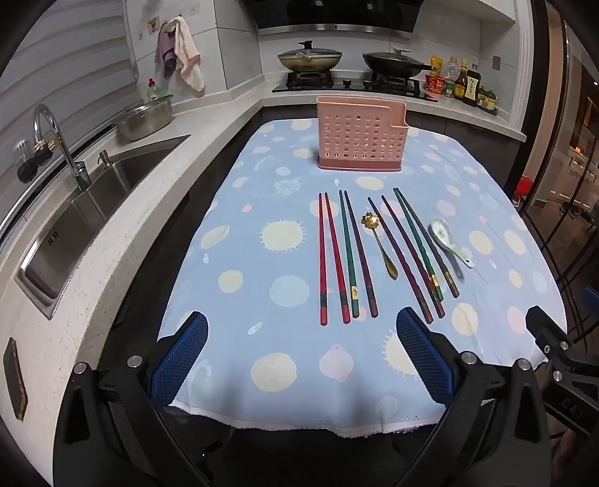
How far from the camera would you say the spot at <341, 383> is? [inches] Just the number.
7.8
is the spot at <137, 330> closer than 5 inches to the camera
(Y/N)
N
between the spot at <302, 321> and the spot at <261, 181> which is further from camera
spot at <261, 181>
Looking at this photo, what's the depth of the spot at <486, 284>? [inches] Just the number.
10.0
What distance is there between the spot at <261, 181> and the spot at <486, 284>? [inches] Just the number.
17.1
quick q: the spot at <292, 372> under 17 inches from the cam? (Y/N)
Y
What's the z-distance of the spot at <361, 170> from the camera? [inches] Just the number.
18.0
